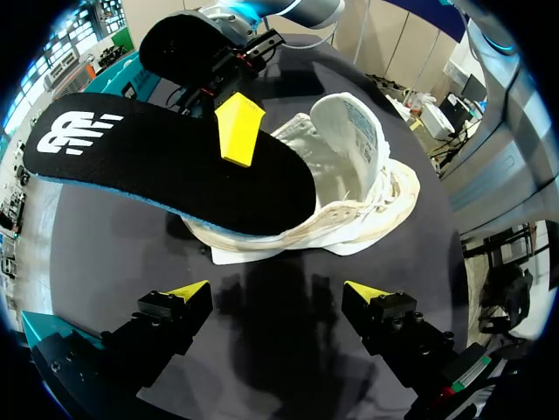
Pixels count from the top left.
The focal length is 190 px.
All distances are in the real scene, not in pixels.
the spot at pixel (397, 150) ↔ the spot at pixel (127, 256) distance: 0.499 m
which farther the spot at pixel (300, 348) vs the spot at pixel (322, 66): The spot at pixel (322, 66)
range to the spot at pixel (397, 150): 0.284 m
